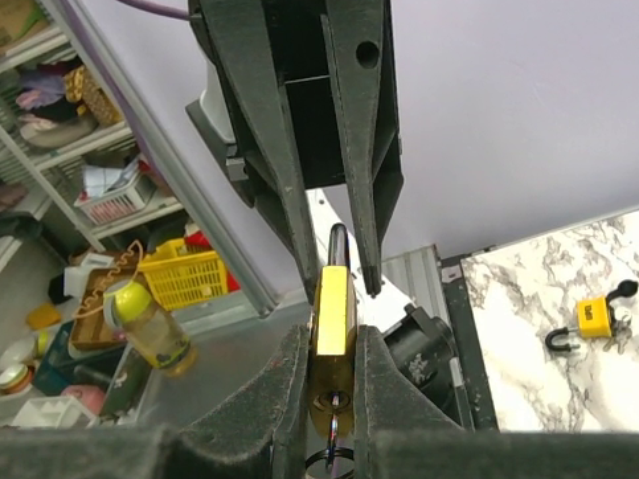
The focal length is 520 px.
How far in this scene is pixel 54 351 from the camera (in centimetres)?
221.1

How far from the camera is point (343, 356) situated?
4.62 inches

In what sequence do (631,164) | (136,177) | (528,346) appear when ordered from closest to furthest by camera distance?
(528,346), (631,164), (136,177)

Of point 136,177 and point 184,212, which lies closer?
point 136,177

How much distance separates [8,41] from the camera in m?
2.014

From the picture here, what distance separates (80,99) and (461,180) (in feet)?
6.086

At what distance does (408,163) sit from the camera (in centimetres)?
75.6

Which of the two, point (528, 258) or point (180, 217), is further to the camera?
point (180, 217)

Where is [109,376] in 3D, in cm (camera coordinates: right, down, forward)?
(-80.8, 52.9, 203.4)

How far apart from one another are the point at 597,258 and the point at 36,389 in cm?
214.7

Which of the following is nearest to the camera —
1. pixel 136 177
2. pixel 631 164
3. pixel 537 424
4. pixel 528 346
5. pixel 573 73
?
pixel 537 424

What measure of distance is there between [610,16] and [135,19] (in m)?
0.570

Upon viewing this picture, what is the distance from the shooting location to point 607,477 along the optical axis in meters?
0.031

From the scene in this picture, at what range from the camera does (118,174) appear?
2380mm

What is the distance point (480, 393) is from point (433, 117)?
37.0 cm

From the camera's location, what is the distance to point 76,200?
2.404m

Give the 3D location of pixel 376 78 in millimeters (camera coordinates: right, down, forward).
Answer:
(20, -55, 180)

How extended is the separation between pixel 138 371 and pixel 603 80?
83.7 centimetres

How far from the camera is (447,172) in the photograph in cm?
75.9

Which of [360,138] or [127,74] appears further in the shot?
[127,74]

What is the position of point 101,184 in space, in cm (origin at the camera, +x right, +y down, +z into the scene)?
(-95.5, -23.8, 237.2)

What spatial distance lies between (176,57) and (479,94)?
1.276 feet

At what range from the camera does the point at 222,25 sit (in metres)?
0.179
